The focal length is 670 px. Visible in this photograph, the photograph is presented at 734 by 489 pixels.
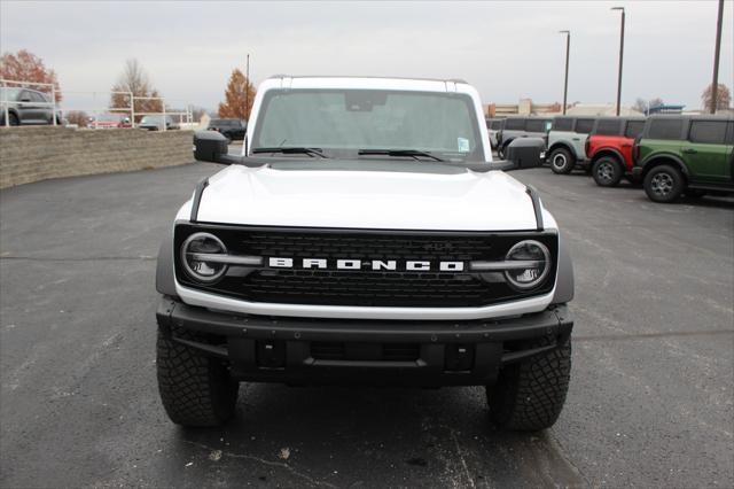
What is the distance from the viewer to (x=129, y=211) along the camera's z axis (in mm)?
12570

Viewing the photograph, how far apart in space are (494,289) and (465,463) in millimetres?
982

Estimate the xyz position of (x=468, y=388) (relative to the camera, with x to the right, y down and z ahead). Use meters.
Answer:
(0.65, 0.93, 4.30)

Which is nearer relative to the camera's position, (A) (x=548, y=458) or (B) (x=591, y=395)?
(A) (x=548, y=458)

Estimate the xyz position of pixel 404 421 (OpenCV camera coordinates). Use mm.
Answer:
(211, 1005, 3793)

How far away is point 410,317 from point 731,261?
7651 mm

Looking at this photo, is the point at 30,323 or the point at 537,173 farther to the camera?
the point at 537,173

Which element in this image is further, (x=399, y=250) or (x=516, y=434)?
(x=516, y=434)

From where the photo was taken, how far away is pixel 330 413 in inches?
153

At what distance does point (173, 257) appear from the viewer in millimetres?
2988

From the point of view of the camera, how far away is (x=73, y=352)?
4906mm

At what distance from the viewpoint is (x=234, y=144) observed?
1743 inches

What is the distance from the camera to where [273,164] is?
3891 millimetres

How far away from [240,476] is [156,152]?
80.7ft

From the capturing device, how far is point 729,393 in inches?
171

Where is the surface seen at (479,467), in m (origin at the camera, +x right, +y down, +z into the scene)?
(0.56, 1.10, 3.29)

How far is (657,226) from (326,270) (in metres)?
10.3

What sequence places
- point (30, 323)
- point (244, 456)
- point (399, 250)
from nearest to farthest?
point (399, 250) → point (244, 456) → point (30, 323)

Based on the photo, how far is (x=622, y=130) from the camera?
18.7 m

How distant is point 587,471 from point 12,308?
5191 mm

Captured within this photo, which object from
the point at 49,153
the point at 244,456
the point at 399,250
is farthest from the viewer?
the point at 49,153

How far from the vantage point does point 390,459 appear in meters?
3.36

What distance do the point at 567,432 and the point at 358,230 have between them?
182 cm
